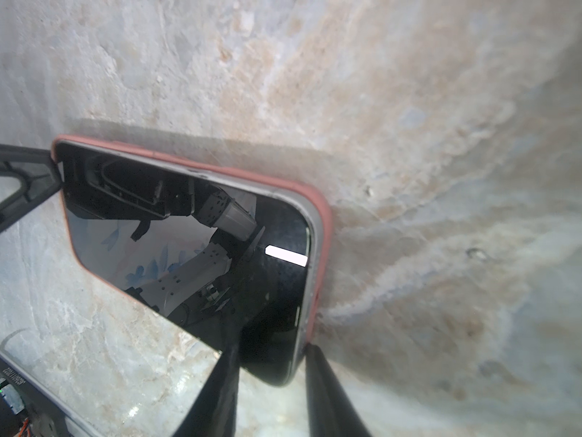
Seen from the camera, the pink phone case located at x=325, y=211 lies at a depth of 0.08 m.
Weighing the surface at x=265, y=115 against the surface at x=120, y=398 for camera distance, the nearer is the surface at x=265, y=115.
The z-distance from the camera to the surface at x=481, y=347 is 0.08 m.
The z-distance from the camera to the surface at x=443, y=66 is 0.07 m.
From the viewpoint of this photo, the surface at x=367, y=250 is 0.08 m away.
